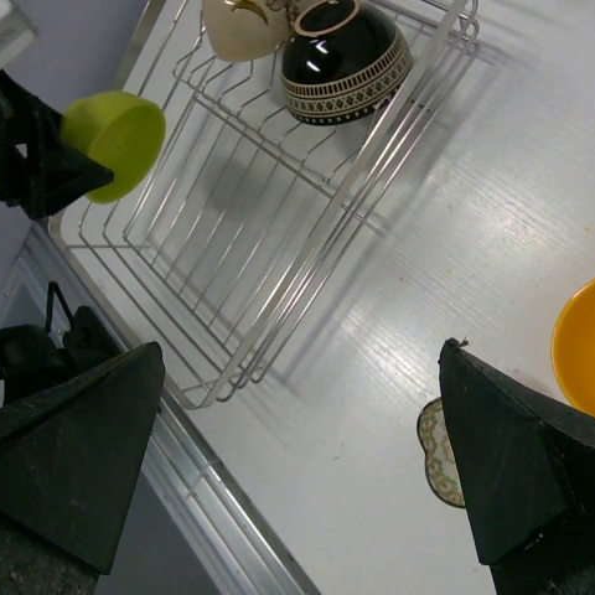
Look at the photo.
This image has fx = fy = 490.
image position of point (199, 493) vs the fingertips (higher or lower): lower
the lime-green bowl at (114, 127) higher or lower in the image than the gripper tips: higher
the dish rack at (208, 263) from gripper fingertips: 434 mm
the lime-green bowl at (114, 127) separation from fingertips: 361 mm
